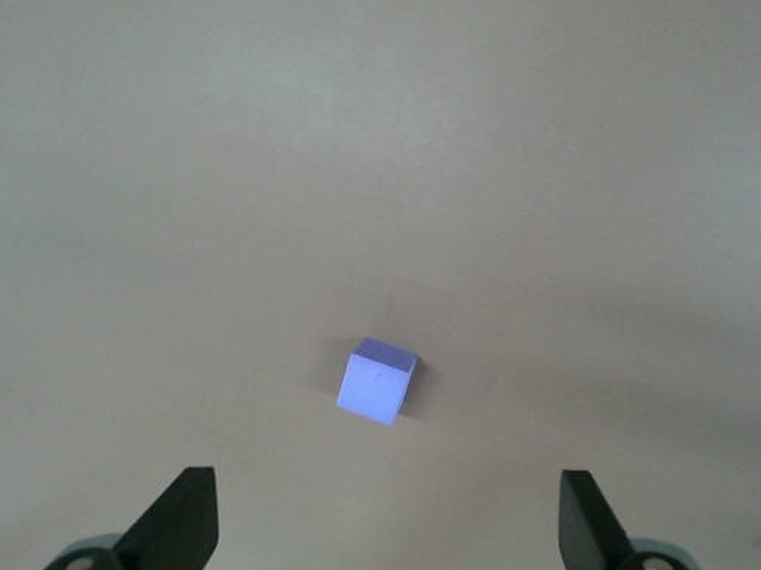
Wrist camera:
The arm's lateral step to align the jaws with the light blue block is 3.3 cm to the left.
The light blue block appears at a camera distance of 57.4 cm.
